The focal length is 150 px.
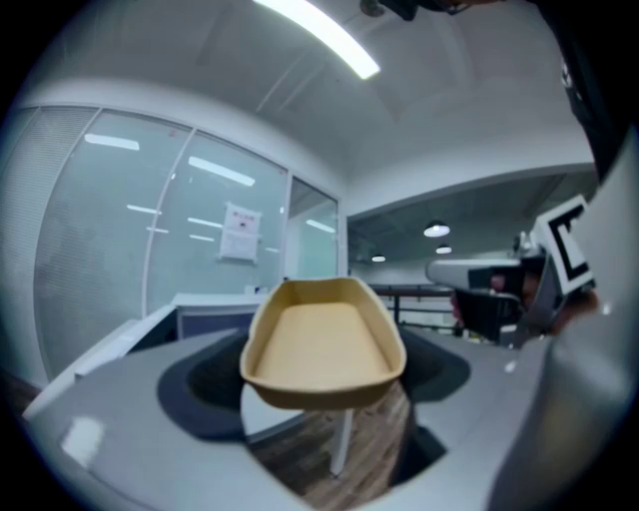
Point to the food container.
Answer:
(322, 342)

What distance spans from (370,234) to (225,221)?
18.813 ft

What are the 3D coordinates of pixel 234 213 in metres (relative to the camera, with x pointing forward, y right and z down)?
(1.159, -0.714, -0.351)

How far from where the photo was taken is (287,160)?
5.288 ft

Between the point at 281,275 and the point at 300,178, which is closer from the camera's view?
the point at 281,275

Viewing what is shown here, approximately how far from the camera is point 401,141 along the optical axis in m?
1.736

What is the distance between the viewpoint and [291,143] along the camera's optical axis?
166.8 cm

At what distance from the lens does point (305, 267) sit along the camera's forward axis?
6.605ft

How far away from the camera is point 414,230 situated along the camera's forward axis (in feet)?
18.639

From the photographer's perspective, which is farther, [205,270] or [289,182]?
[289,182]

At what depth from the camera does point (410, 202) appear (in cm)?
170.1

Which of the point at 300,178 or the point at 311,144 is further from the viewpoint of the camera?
the point at 311,144

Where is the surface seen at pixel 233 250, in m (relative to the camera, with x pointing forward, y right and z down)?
(1.134, -0.694, -0.037)

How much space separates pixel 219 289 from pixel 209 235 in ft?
1.363

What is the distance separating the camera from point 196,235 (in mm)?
942

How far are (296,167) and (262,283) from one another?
1.401 meters

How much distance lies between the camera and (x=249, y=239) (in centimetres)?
123.7

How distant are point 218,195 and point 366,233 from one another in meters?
5.537
